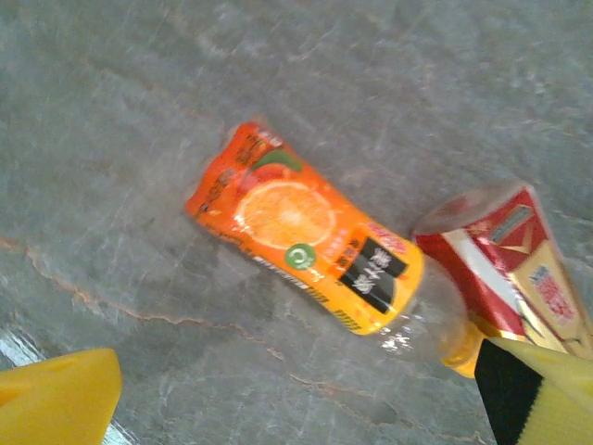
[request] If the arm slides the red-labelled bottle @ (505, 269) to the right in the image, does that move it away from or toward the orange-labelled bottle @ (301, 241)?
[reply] away from
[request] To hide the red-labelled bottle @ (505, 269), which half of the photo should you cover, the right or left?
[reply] right
